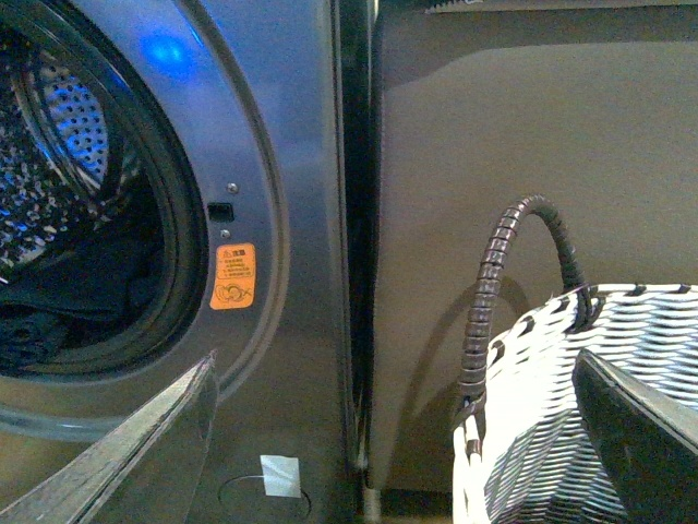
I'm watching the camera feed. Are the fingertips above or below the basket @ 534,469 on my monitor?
Above

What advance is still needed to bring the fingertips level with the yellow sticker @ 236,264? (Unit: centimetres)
21.8 centimetres

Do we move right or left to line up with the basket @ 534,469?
Right

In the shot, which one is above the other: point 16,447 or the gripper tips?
The gripper tips

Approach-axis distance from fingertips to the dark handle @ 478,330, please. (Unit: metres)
0.083 metres

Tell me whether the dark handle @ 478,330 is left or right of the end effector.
Right

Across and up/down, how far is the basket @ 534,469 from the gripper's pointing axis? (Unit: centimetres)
16.2 centimetres to the right; 29.0 centimetres down

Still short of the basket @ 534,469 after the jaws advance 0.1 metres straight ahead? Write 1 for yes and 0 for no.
1

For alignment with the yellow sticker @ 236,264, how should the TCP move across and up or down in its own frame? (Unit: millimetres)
97 millimetres to the left; 98 millimetres down

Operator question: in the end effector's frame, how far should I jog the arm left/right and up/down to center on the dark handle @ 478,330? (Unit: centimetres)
5.1 centimetres to the right; 5.5 centimetres down

